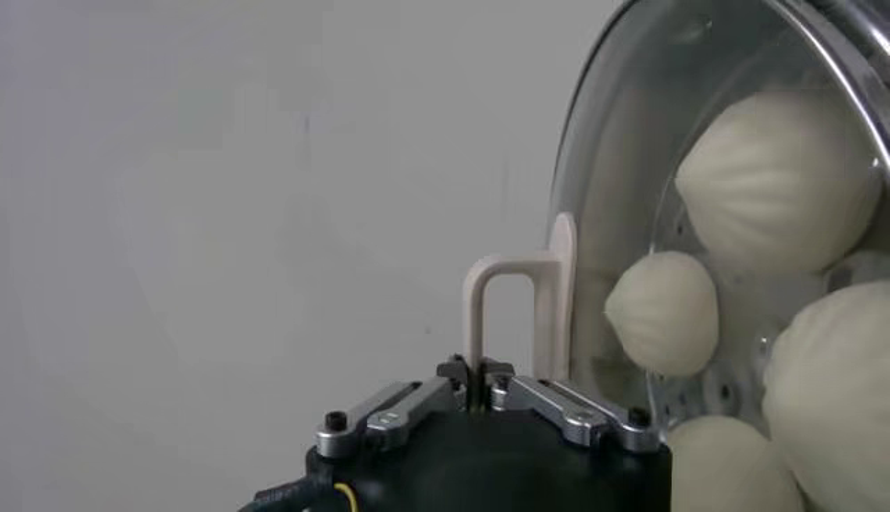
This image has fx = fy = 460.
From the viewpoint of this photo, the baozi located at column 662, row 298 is 25.8 cm away.
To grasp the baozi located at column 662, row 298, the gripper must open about 6.1 cm.
